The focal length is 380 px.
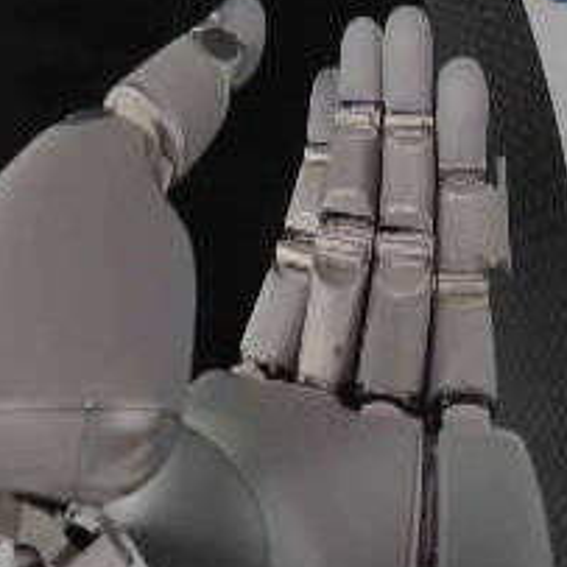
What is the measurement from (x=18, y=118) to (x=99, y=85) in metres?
0.20

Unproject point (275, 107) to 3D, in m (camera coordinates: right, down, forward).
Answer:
(-0.011, -0.239, 0.626)

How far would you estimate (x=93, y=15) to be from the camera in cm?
64.1

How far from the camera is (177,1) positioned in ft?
2.10

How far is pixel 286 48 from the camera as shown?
63.2 cm

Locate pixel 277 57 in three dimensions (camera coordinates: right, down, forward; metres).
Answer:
(-0.004, -0.319, 0.631)

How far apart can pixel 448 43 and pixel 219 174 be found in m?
0.41

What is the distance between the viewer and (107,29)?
2.094 ft

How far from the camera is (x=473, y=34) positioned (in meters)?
0.27

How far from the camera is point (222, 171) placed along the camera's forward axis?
0.62 meters

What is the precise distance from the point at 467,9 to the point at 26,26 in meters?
0.87

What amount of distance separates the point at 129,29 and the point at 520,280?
0.73 metres

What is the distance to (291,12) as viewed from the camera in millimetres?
635

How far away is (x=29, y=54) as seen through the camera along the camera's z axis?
0.64 meters

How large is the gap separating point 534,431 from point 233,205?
0.50 metres

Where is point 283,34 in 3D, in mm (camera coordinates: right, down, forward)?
(8, -357, 633)

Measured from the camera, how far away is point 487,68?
0.26m
